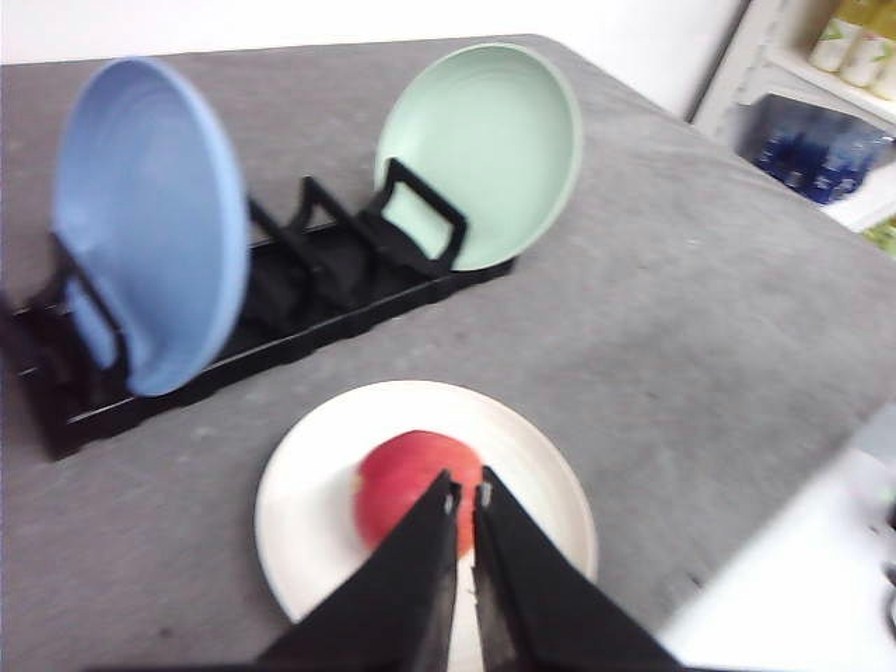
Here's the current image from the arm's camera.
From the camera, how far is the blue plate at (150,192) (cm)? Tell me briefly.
41.4 centimeters or so.
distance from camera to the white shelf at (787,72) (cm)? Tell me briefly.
155.0 centimeters from the camera.
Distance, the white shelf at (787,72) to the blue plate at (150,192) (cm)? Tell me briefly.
Close to 159.8 centimeters.
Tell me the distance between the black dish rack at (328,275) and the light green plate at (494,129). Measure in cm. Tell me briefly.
About 20.8 centimeters.
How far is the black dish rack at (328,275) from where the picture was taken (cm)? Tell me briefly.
Looks like 51.6 centimeters.
